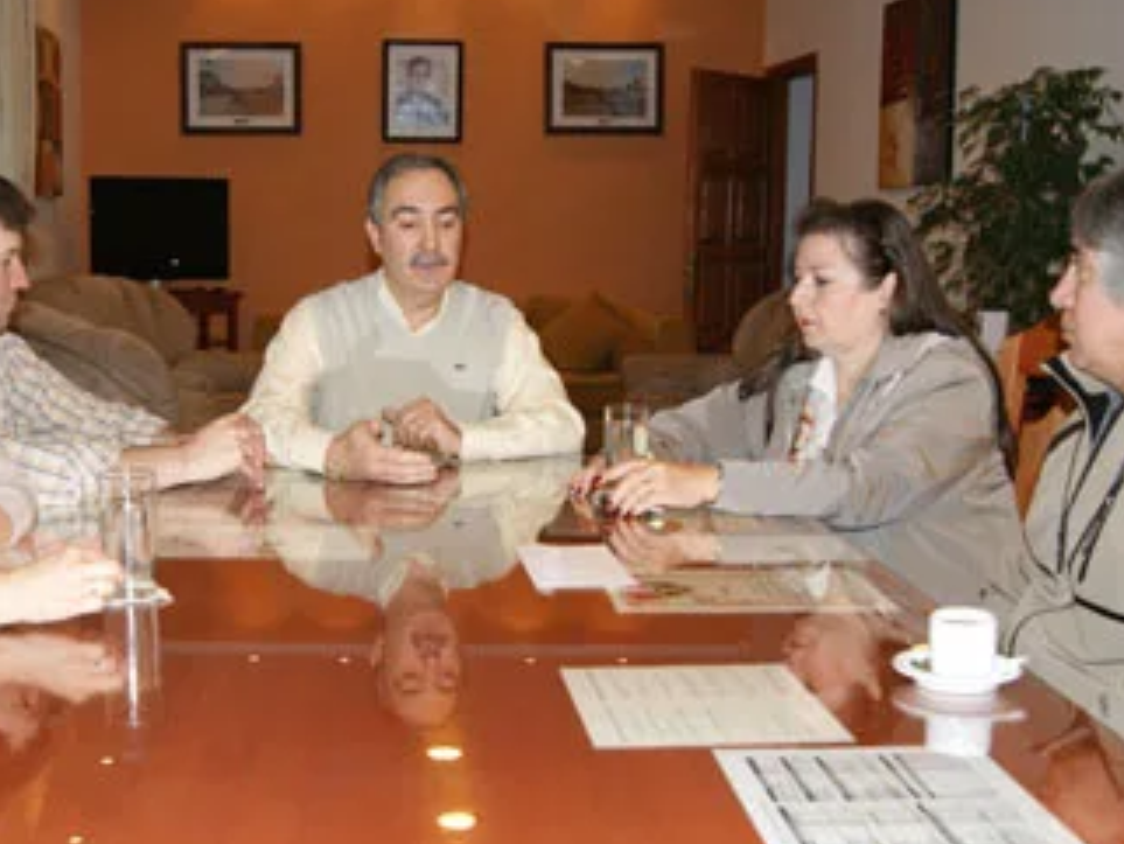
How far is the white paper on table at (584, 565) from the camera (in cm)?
218.8
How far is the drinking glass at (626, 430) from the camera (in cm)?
280.7
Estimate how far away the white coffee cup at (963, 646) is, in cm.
156.9
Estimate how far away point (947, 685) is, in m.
1.568
